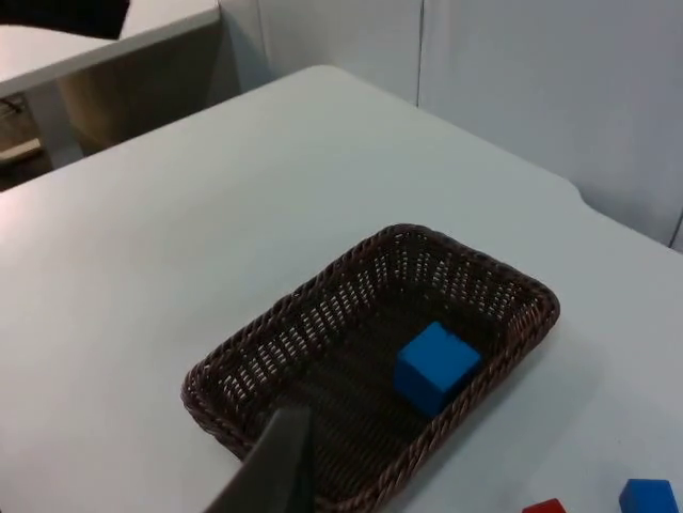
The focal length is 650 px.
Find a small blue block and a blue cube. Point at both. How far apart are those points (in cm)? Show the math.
Small blue block: at (644, 496), depth ~ 47.2 cm
Blue cube: at (438, 362), depth ~ 52.2 cm
Gap in the image plane ~ 16.5 cm
Depth gap = 52.2 - 47.2 = 5.0 cm
Total distance = sqrt(gap in the image plane**2 + depth gap**2) = sqrt(16.5**2 + 5.0**2) = 17.2 cm
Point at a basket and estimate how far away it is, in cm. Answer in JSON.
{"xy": [321, 350], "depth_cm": 60.3}
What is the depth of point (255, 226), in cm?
76.4
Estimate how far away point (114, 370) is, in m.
0.61
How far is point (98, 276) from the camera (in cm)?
70.5
